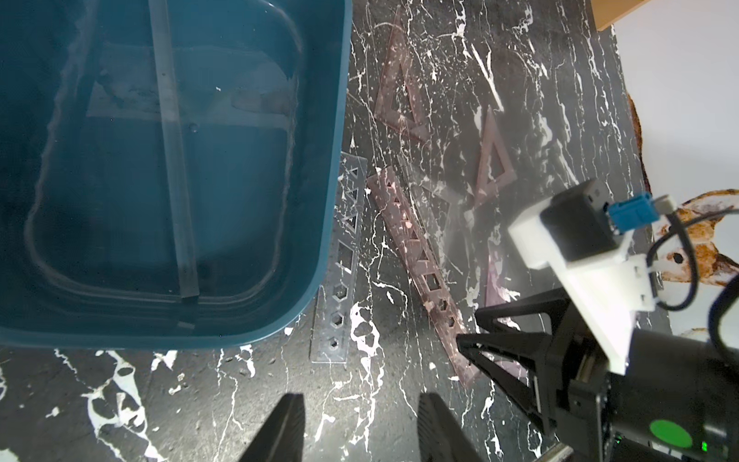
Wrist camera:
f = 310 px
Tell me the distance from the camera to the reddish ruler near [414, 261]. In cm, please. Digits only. 28.3
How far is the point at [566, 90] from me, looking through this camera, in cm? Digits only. 44.7
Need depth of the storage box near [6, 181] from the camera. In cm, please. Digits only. 15.3
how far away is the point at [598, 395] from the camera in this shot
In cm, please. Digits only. 17.6
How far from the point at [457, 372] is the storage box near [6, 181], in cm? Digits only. 33.8
